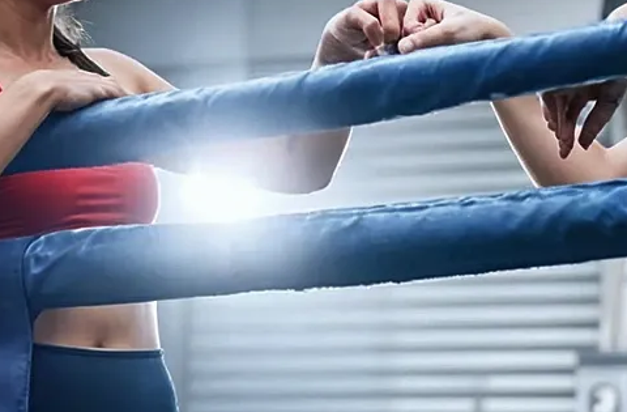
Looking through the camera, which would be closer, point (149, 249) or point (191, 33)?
point (149, 249)

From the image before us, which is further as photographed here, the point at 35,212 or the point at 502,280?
the point at 502,280

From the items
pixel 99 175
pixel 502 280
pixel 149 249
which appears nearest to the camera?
pixel 149 249

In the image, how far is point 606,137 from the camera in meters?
5.90

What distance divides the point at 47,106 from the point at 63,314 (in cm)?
26

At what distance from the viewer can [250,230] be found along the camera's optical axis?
1471 mm

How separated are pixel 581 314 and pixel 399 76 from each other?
4984mm

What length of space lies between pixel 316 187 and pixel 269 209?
4445 millimetres

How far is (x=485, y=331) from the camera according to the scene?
655cm

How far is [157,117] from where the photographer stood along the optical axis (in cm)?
153

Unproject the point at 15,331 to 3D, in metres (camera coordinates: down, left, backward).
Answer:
(0.11, 0.26, -1.57)

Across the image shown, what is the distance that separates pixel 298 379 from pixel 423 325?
578 millimetres

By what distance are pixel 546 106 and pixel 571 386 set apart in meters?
4.84

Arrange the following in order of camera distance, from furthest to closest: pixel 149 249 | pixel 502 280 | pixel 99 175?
pixel 502 280 > pixel 99 175 > pixel 149 249

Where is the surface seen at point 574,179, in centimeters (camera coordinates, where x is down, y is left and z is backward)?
(-3, -27, -183)

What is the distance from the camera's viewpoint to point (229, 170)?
1.95 metres

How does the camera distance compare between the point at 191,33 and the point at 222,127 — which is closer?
the point at 222,127

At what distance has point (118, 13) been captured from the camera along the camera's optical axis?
7.24 meters

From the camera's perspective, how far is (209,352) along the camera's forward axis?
23.3 ft

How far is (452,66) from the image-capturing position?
1.42 meters

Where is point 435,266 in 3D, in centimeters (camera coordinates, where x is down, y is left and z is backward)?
(5, -10, -139)

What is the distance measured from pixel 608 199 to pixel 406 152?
17.7 feet

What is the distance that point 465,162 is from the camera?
653 centimetres
